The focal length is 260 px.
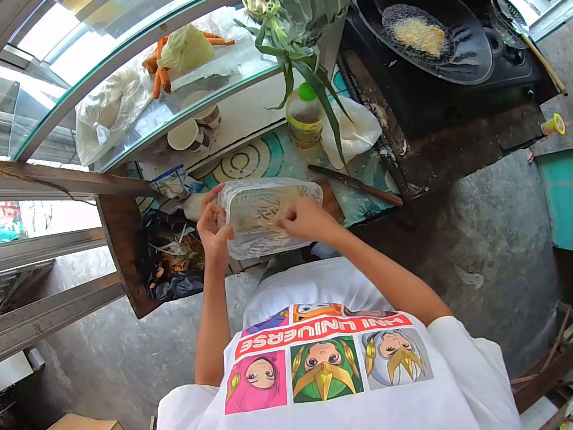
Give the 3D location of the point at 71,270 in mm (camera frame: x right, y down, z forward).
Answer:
(-1590, 377, 1422)

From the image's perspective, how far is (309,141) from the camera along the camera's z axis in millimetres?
573

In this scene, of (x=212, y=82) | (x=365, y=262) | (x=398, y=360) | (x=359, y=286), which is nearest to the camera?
(x=398, y=360)

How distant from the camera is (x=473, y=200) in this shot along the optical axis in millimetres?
1330

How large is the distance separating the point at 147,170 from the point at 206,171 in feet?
0.512

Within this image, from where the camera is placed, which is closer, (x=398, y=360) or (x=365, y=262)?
(x=398, y=360)

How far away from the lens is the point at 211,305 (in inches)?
16.19

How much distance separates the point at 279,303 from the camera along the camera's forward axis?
432 millimetres

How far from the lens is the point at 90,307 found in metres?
0.355

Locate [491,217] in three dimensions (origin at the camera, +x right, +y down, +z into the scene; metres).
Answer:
(1.341, -0.020, 1.323)

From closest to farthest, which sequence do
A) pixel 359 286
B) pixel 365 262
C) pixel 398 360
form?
pixel 398 360 → pixel 365 262 → pixel 359 286

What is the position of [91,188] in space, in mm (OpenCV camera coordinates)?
(-334, -54, 360)

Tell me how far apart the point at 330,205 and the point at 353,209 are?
0.059m

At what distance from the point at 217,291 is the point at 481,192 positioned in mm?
1654

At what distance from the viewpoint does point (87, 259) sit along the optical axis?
1.439m

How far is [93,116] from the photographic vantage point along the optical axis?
368 millimetres

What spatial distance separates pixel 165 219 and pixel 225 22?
452 millimetres

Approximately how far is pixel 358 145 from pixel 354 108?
8.8 cm

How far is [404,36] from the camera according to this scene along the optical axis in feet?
1.547

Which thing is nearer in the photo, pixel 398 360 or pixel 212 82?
pixel 398 360

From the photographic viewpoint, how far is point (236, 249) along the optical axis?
0.486 metres

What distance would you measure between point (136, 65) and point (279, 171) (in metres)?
0.414
